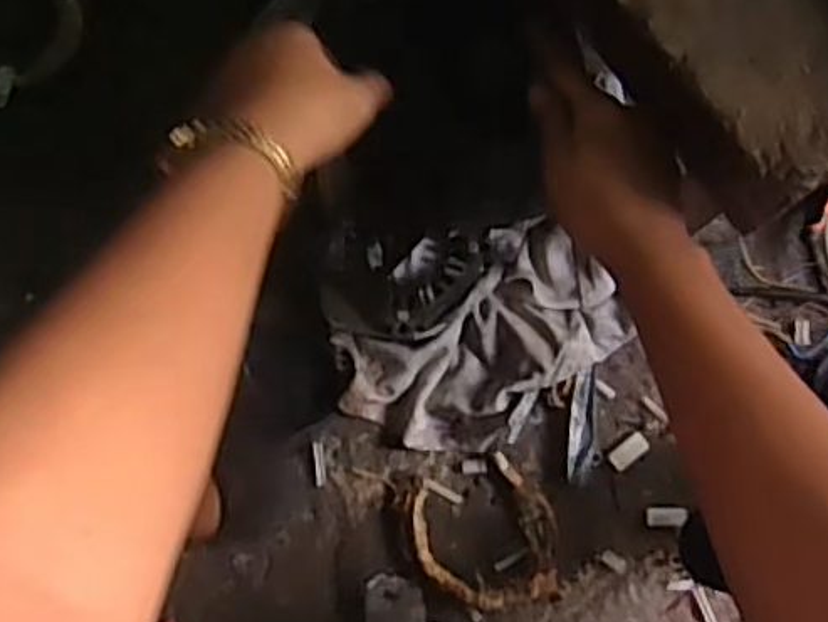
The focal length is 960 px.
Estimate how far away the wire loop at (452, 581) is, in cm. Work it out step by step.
Opposite edges: (495, 456), (525, 605)
True size: about 11.4 cm
Size in the image = sqrt((525 - 495)^2 + (605 - 456)^2) = 152 px
Distance = focal length * true size / size in the image = 960 * 11.4 / 152 = 72.0 cm
